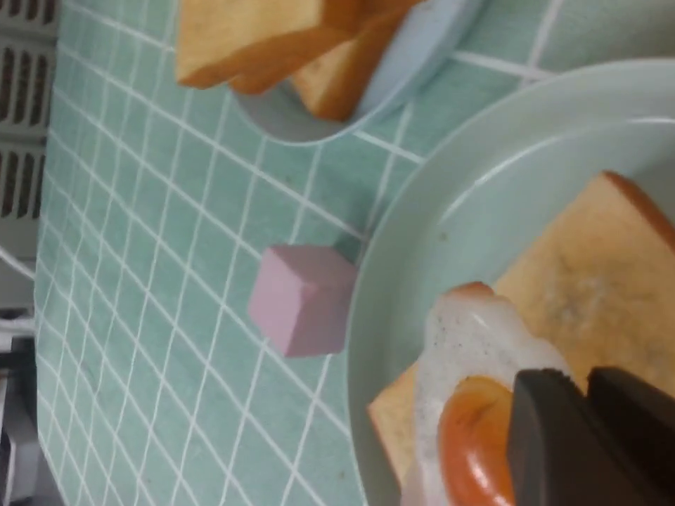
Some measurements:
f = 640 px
For this image, is the camera closer to pixel (521,126) or not, when compared with pixel (617,239)? -> no
Assess if pixel (335,190) is at a larger distance from the camera than pixel (67,374). -> no
What is the depth value of pixel (451,248), in inches? Round it. Just the number. -> 9
i need the depth for pixel (408,175)
[inches] Round it. Just the number. -> 10
depth from camera for pixel (308,273)
[inches] Round it. Just the number. -> 10
I'd like to know the distance between pixel (335,190) and pixel (451,248). [inches] Round it. Just the number. -> 3
